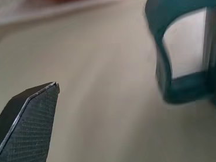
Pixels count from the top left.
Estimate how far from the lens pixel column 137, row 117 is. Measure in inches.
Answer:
5.1
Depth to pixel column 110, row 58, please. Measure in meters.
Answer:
0.160
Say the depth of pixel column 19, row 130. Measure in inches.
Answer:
2.6
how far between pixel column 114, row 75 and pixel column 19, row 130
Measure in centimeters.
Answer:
9.1
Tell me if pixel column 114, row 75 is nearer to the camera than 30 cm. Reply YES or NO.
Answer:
YES.
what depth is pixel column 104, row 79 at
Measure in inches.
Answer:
6.0
